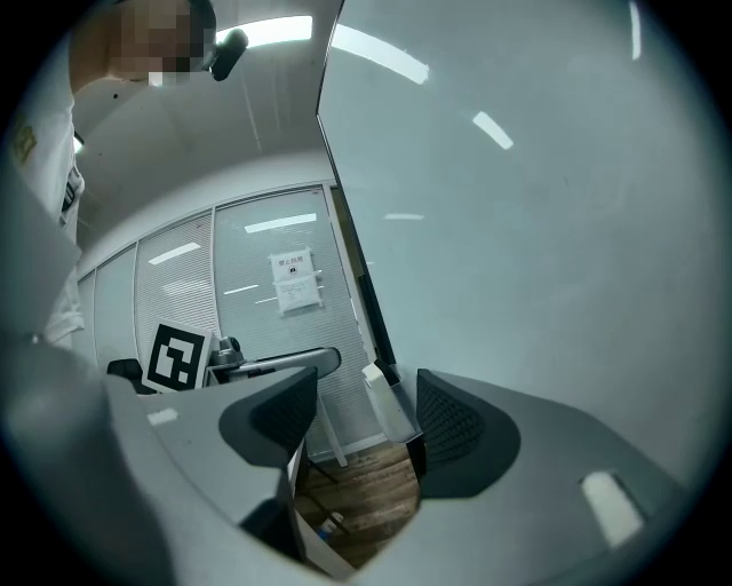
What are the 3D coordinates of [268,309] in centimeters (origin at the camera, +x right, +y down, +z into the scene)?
(-72.9, 14.7, 117.6)

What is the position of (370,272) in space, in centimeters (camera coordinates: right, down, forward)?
(0.6, -3.0, 30.8)

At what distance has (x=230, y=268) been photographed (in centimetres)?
115.9

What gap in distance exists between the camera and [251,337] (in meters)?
1.113

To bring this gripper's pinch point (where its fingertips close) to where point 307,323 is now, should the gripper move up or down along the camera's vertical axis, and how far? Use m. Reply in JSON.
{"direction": "down", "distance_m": 0.194}

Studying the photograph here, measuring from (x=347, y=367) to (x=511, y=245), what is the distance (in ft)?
4.313

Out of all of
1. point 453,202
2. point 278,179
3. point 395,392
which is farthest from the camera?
point 278,179

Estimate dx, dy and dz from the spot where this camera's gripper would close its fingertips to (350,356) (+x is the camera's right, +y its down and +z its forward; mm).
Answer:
(-116, 450, 1144)

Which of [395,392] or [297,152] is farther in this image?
[297,152]

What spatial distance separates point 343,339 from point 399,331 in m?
1.077

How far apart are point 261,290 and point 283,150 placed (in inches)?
59.05

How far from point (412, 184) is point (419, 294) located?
12.1 cm

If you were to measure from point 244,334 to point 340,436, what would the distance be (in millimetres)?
1069

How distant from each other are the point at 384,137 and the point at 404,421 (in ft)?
1.196

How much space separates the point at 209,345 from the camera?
11.8 centimetres

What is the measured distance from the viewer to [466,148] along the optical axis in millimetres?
96

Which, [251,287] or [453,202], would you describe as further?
[251,287]

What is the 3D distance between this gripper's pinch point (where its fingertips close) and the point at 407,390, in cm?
14.8

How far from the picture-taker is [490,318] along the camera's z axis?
0.388 ft

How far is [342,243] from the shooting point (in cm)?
139.4

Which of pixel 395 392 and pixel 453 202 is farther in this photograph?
pixel 395 392

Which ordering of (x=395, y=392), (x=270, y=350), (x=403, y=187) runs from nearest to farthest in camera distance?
(x=403, y=187) < (x=395, y=392) < (x=270, y=350)

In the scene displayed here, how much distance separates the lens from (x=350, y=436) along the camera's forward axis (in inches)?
44.22

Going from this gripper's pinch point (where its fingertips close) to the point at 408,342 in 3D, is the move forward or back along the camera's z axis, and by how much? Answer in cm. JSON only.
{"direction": "forward", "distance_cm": 13.2}

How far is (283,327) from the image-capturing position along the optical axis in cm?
117.8

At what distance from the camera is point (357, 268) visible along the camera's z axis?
1.407 m

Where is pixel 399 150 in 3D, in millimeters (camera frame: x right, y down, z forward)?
(36, -152, 158)
